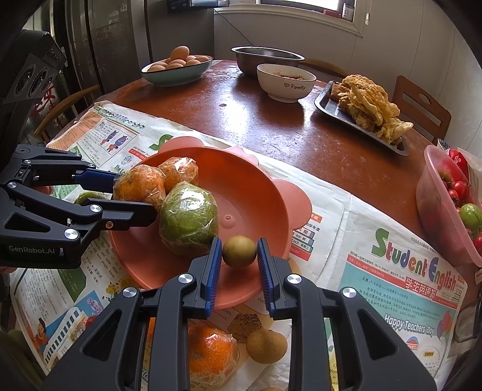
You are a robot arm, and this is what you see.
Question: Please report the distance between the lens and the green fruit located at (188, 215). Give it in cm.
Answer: 11.5

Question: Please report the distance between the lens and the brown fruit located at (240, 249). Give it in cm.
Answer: 11.8

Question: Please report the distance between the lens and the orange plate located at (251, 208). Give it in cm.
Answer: 15.8

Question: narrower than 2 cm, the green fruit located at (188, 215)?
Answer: Nope

